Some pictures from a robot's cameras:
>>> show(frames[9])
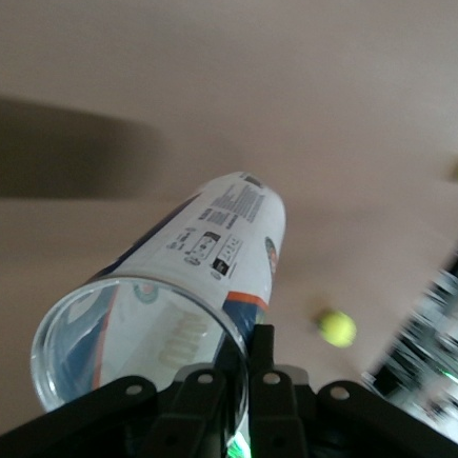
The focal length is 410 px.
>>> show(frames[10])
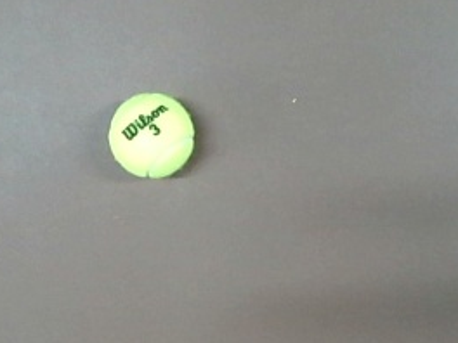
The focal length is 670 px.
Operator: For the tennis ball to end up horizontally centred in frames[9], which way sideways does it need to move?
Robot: left
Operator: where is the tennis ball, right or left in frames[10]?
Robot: left
